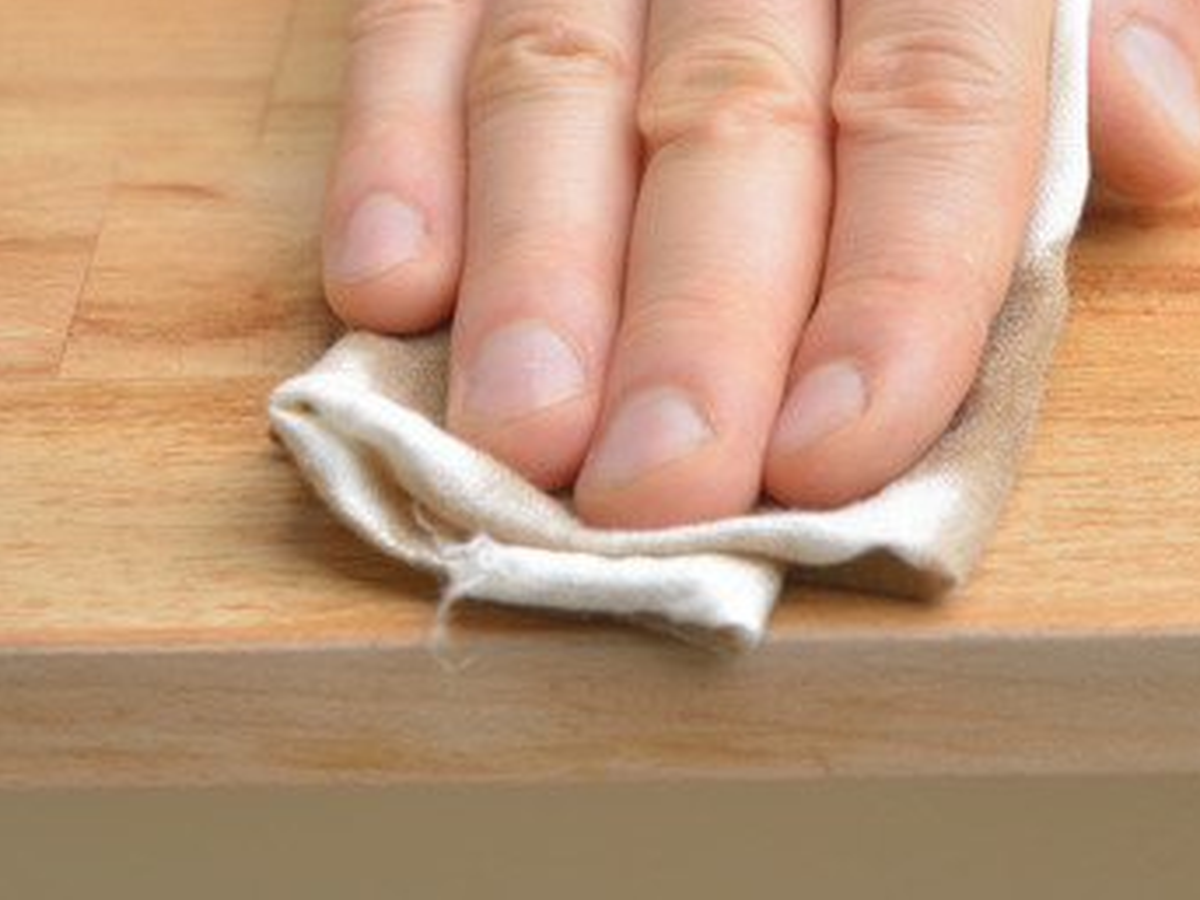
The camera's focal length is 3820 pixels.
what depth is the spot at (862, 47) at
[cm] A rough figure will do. 51 centimeters from the camera.
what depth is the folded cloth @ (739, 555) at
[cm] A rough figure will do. 46 centimeters from the camera.
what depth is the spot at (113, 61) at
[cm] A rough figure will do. 54 centimeters from the camera.
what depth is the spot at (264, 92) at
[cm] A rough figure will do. 54 centimeters from the camera.
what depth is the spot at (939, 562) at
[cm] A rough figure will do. 46 centimeters from the camera.
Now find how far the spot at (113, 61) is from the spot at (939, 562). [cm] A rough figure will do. Looks like 16 centimeters.
